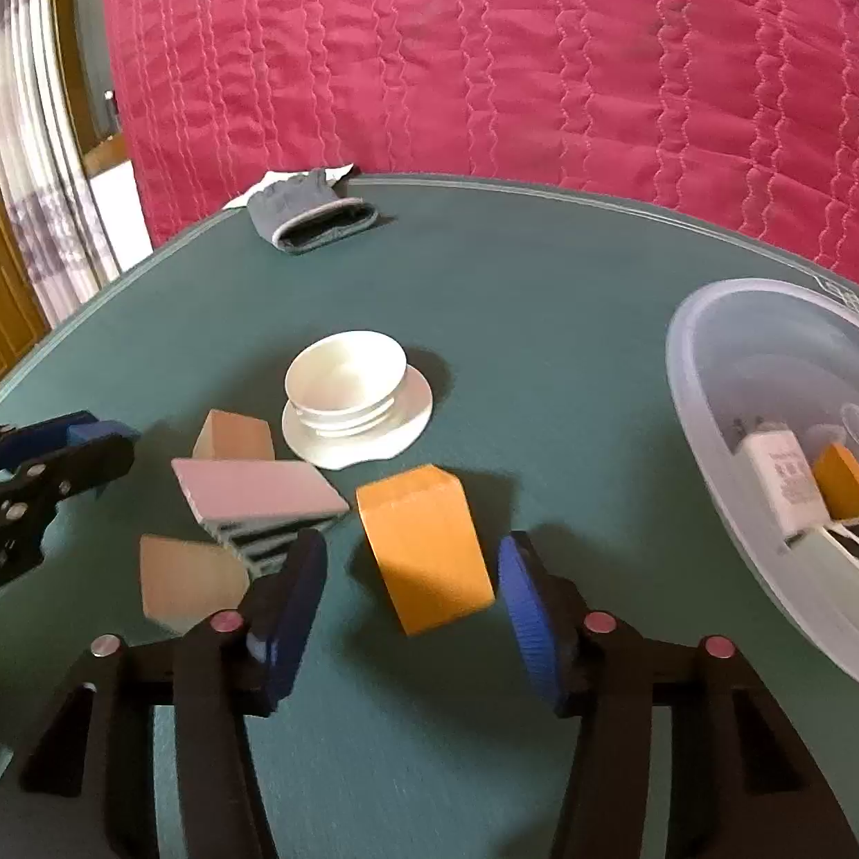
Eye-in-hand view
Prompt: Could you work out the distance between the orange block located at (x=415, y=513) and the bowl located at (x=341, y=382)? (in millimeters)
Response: 69 mm

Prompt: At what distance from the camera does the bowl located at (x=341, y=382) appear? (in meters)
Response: 0.164 m

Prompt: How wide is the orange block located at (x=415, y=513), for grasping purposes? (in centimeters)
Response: 2.9 cm

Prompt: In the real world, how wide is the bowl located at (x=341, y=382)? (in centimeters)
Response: 4.8 cm

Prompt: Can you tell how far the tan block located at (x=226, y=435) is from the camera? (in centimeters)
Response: 15.5 cm

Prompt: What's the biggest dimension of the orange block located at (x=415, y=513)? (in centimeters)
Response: 4.8 cm

